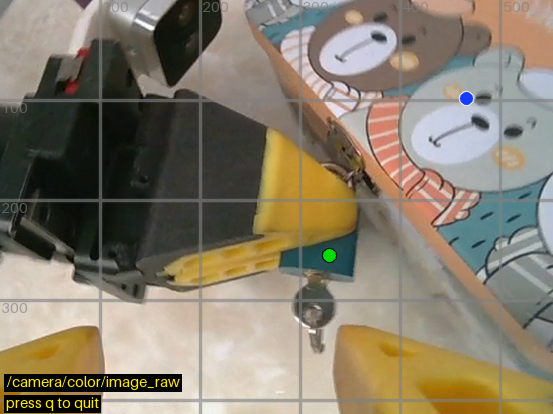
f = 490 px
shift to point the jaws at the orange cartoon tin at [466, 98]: Right 7 cm / up 3 cm.
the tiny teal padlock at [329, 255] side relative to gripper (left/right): Right.
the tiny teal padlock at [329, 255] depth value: 16 cm.
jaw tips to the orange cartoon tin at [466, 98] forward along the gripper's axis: 7 cm.
